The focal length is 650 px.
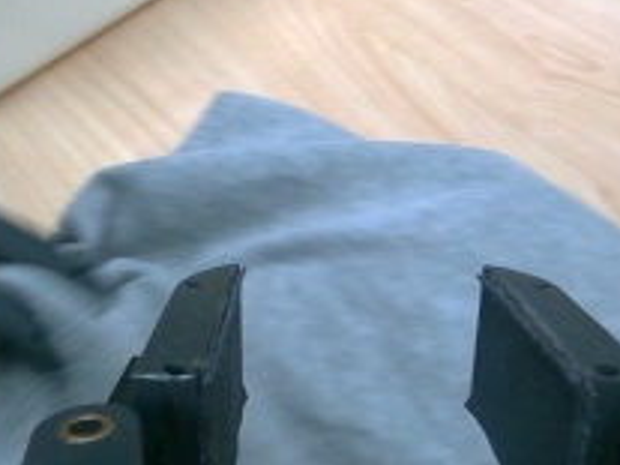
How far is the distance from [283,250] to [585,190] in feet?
0.41

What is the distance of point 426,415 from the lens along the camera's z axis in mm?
168

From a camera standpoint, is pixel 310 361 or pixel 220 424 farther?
pixel 310 361

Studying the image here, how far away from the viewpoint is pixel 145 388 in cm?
7.0

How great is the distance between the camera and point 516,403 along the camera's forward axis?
8.7 centimetres

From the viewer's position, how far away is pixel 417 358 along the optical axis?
0.584ft

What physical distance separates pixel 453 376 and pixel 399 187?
0.226 ft

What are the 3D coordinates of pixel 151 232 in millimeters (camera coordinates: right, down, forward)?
(-54, 0, 220)

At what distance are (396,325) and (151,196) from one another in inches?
3.68

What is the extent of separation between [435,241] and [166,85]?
17.3 centimetres

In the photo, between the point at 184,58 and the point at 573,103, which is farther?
the point at 184,58

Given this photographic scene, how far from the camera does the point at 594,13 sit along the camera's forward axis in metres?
0.31

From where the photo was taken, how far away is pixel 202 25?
0.34 meters

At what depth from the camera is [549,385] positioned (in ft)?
0.26

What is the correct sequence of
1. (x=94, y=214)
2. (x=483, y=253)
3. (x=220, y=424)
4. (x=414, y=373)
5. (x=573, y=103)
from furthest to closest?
(x=573, y=103)
(x=94, y=214)
(x=483, y=253)
(x=414, y=373)
(x=220, y=424)

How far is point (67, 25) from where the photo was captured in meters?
0.32

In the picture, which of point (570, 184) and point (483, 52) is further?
point (483, 52)

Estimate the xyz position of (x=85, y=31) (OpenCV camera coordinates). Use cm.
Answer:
(-11.3, -10.1, 33.3)

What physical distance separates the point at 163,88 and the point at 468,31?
0.481 feet

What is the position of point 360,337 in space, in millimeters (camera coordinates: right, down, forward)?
(15, 31, 189)

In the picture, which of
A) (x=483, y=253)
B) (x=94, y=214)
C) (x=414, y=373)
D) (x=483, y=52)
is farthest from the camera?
(x=483, y=52)

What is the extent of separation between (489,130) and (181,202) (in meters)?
0.14

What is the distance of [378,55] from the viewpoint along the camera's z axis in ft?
1.02
